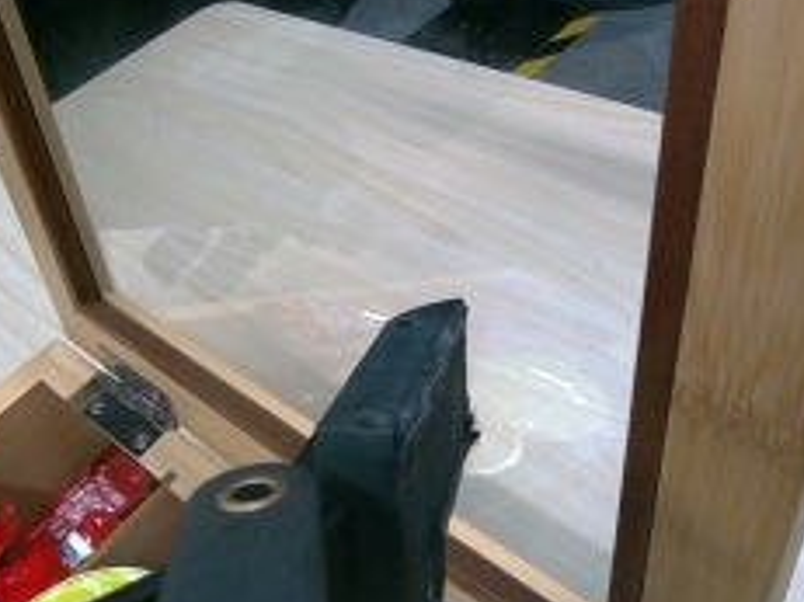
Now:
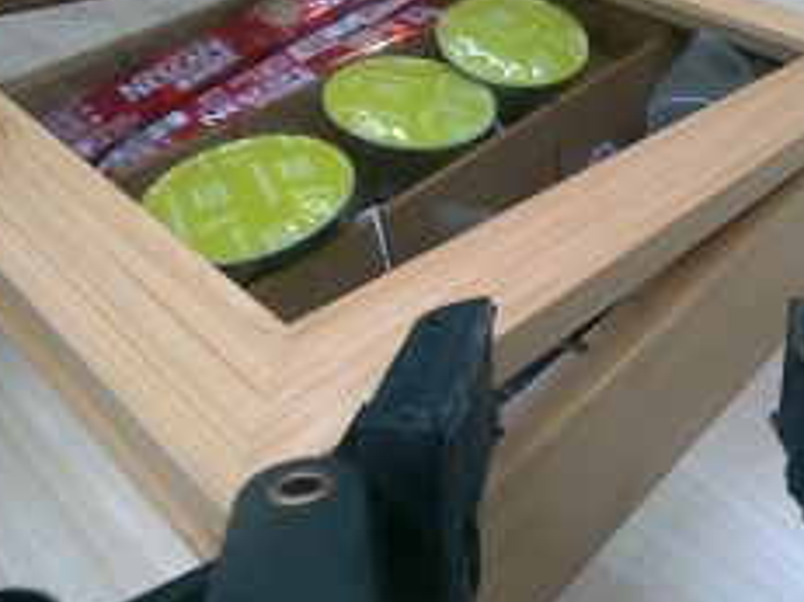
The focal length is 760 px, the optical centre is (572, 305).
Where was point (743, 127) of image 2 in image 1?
out of view
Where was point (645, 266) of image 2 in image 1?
out of view
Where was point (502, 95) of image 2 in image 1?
out of view
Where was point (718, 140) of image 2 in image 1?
out of view
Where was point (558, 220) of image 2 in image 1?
out of view
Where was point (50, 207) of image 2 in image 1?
out of view
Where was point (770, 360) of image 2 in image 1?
out of view
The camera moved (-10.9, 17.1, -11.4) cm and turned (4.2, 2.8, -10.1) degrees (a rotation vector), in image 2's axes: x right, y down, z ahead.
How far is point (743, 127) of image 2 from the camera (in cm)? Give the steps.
Match in image 1: out of view, so can't triangulate
Depth ~ 18.7 cm
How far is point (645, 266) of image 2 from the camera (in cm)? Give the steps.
Match in image 1: out of view, so can't triangulate
Depth ~ 14.8 cm
